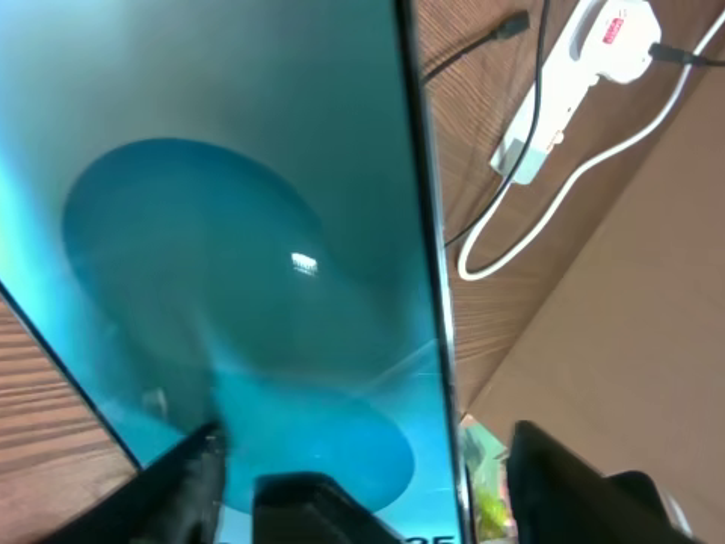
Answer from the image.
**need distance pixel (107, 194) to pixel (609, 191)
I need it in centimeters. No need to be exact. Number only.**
73

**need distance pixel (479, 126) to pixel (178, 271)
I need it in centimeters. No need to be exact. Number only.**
34

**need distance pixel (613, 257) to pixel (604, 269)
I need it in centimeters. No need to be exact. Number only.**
2

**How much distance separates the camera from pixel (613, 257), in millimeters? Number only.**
750

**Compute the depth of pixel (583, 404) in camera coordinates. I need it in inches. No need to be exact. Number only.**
30

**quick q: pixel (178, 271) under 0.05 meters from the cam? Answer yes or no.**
no

